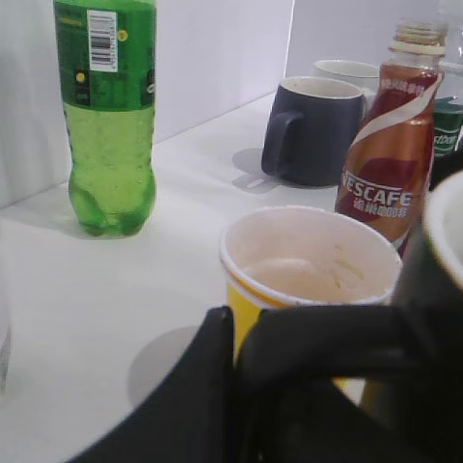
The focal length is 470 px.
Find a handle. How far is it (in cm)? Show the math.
Location: (273, 158)
Opposite edges: (263, 171), (289, 111)
Span in the image = √((289 - 263)² + (171 - 111)²) = 65 px
True span ≈ 5.5 cm
Depth = focal length × true span / span in the image = 470 × 5.5 / 65 = 39.8 cm
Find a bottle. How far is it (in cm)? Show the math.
Location: (105, 36)
Opposite edges: (66, 117), (153, 117)
Span in the image = 153 - 66 = 87 px
True span ≈ 5.4 cm
Depth = focal length × true span / span in the image = 470 × 5.4 / 87 = 29.2 cm
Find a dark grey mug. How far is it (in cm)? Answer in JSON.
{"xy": [317, 111], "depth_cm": 40.1}
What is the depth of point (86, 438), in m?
0.199
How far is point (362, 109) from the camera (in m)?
0.430
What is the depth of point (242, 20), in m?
0.594
